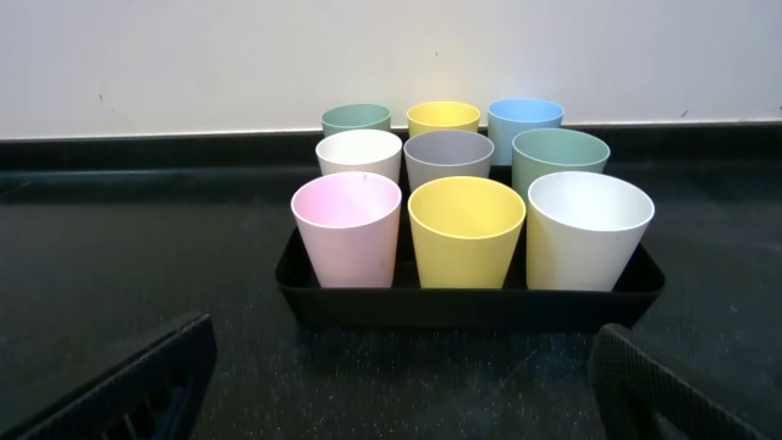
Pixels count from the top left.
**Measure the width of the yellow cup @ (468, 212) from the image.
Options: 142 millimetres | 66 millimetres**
66 millimetres

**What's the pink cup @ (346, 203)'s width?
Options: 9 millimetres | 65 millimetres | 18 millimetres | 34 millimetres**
65 millimetres

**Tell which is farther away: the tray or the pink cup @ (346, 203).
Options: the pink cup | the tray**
the pink cup

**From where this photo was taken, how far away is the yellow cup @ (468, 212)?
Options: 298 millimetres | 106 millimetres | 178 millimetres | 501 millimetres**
298 millimetres

